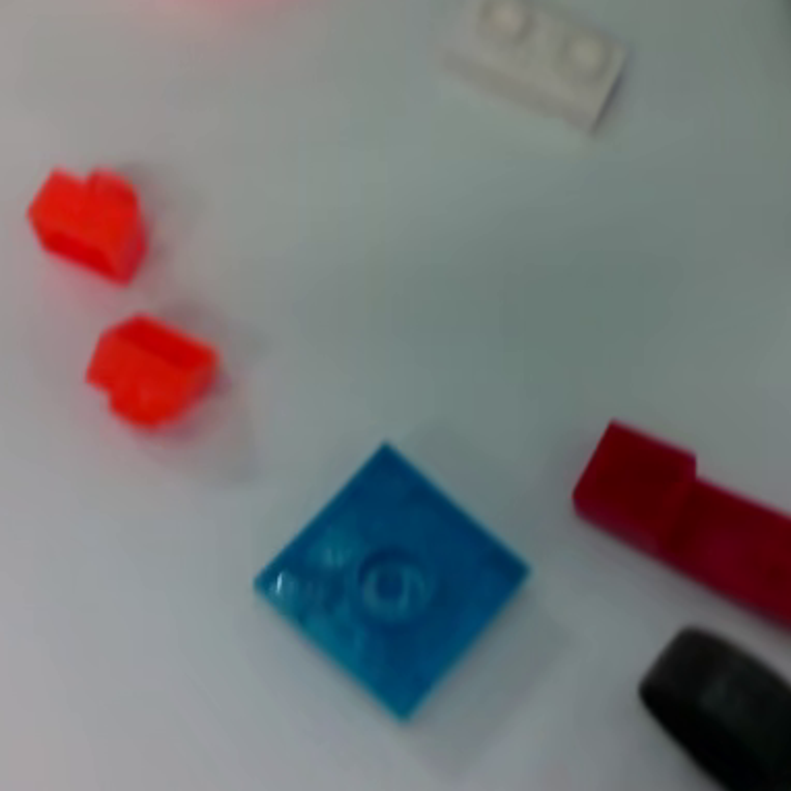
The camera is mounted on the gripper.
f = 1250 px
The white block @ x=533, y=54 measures 2cm across.
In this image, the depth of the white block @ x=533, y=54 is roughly 23cm.
